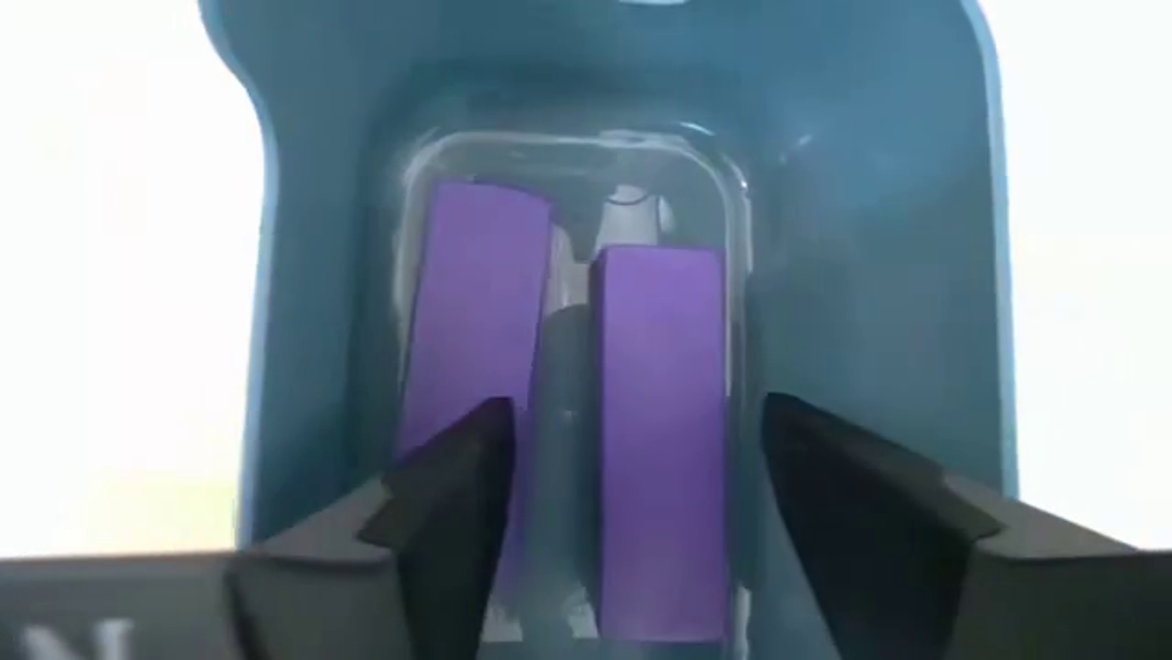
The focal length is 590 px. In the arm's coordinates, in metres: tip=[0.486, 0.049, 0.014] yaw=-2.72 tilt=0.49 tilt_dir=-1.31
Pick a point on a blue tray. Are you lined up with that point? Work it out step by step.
Blue tray: at (312, 365)
Going straight down, the gripper lands at: (637, 424)
Gap right in the image ≈ -0.056 m
Gap up in the image ≈ 0.010 m
Image right, in the arm's axes = (cos(yaw), sin(yaw)) = (cos(-2.72), sin(-2.72)) = (-0.912, -0.409)
Image up, in the arm's axes = (-sin(yaw), cos(yaw)) = (0.409, -0.912)
Move = gap right · image right + gap up · image up = -0.056 · (-0.912, -0.409) + 0.010 · (0.409, -0.912) = (0.055, 0.014) m
Goal = tip + move = (0.486, 0.049) + (0.055, 0.014) = (0.541, 0.063) m
Distance to move = √(0.055² + 0.014²) = 0.057 m
Lined up (within 0.02 m)? 0.057 ≥ 0.02, so no
